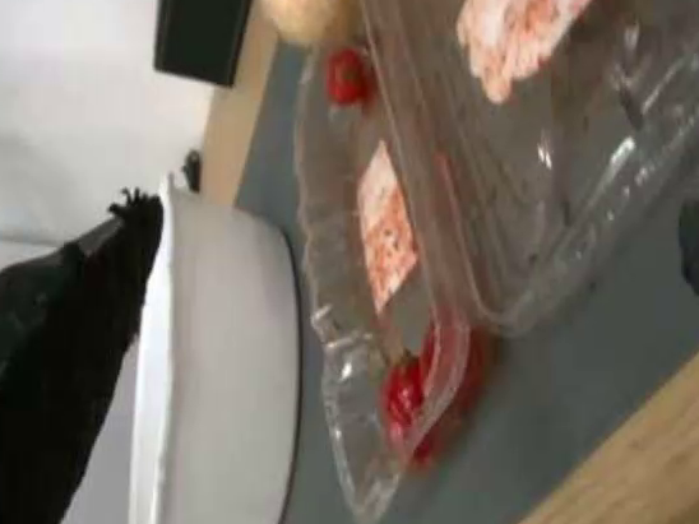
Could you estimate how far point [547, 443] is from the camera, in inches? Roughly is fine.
8 inches
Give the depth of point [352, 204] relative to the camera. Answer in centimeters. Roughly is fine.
35 centimeters
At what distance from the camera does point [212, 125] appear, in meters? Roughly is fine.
0.94 meters
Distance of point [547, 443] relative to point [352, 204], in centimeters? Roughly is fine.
17 centimeters
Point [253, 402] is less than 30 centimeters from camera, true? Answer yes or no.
No
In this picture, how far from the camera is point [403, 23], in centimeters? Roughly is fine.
31 centimeters
